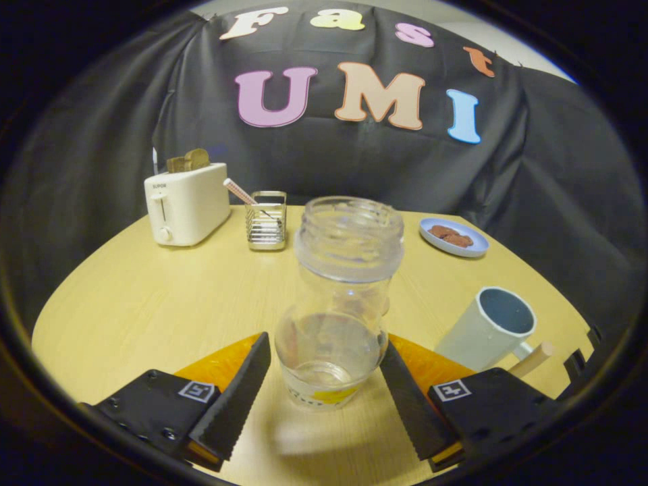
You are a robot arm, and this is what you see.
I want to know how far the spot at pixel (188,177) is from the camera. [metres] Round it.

0.32 metres

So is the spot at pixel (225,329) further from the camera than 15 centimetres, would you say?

yes

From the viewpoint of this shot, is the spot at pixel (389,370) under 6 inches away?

yes

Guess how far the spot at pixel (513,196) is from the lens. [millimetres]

797 millimetres

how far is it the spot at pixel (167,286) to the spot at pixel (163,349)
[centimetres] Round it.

13 centimetres

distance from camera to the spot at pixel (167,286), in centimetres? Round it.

27 centimetres

